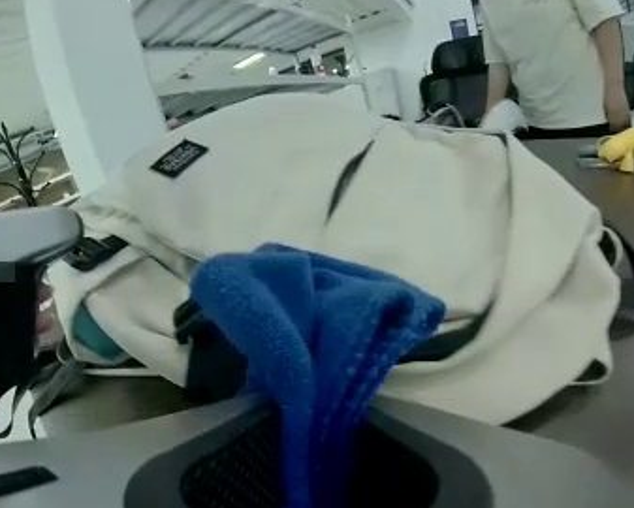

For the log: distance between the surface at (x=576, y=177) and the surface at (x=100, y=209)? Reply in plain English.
They're about 59.2 cm apart.
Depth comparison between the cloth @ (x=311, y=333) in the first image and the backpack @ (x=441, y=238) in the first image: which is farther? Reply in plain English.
The backpack lies farther out.
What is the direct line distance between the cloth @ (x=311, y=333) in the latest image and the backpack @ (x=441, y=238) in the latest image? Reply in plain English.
About 10.5 cm apart.
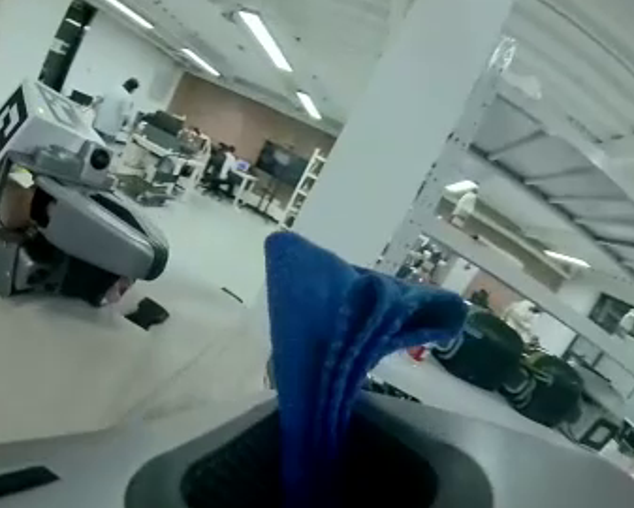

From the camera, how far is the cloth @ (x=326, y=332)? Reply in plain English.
Looks like 8.6 cm.
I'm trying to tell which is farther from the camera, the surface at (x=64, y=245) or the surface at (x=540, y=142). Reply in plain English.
The surface at (x=540, y=142) is farther.
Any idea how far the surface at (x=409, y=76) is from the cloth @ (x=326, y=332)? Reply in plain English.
approx 66.5 cm
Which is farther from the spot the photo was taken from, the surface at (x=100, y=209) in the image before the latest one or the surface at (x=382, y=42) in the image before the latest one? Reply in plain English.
The surface at (x=382, y=42) in the image before the latest one, it's more distant.
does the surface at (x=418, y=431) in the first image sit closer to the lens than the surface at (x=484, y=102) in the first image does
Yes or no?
yes
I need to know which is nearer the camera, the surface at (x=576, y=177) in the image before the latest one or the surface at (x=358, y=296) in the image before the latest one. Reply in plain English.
The surface at (x=358, y=296) in the image before the latest one is closest.
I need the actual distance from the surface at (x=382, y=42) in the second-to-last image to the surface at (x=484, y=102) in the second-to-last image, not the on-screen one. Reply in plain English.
475.9 cm or so.
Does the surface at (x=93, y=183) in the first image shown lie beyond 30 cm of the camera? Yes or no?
yes
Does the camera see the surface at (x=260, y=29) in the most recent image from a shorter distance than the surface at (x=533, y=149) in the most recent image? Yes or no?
no
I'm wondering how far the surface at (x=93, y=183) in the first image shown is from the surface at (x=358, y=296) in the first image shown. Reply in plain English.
About 80.8 cm, straight-line.
